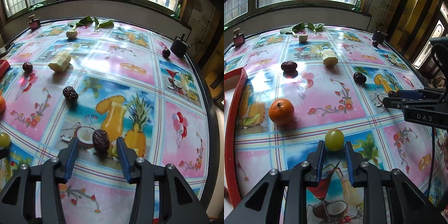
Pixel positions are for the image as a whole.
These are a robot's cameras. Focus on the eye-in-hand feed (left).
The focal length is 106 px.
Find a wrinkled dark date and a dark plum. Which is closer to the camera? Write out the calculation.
Wrinkled dark date: pixel (101, 140), depth: about 11.7 cm
Dark plum: pixel (166, 52), depth: about 20.6 cm
Compare the depths: 11.7 < 20.6
Closer: wrinkled dark date
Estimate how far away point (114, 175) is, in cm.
11.0
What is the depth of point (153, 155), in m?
0.12
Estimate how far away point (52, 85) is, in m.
0.17
